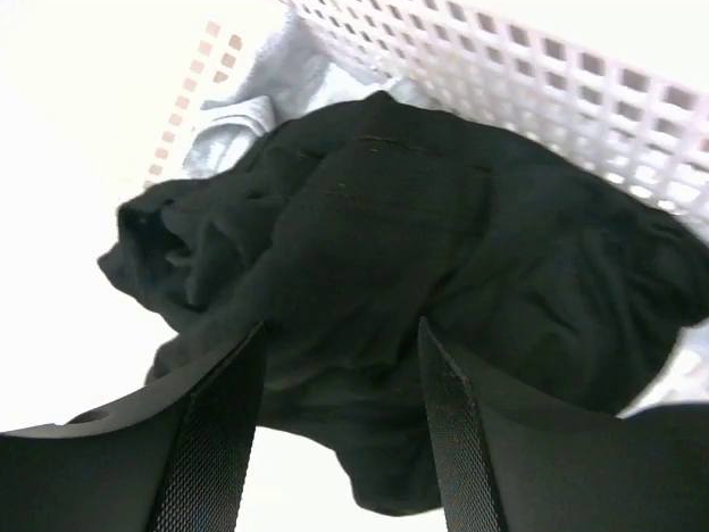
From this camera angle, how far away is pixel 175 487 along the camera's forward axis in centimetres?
7.5

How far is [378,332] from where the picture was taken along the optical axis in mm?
136

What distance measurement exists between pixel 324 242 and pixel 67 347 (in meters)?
0.274

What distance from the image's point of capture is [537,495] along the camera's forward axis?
0.181ft

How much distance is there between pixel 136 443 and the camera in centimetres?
6.3

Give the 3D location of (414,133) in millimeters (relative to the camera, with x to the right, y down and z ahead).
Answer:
(20, -45, 153)

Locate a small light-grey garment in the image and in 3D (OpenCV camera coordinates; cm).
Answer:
(258, 104), at (-4.7, -7.9, 21.8)

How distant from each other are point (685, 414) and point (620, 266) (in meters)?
0.120

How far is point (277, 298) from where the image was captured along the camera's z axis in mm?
133

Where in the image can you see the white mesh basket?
(536, 74)

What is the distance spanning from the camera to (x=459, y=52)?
15.5cm

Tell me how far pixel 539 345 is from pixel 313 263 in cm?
7.1

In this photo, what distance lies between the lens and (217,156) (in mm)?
226

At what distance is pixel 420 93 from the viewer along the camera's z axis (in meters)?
0.185

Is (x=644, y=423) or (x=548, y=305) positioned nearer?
(x=644, y=423)

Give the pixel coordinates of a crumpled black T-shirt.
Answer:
(445, 244)

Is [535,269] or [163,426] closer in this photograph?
[163,426]

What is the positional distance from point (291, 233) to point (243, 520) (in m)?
0.252

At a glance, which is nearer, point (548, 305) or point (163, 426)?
point (163, 426)

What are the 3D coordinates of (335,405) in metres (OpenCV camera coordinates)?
(-0.006, 0.045, 0.145)
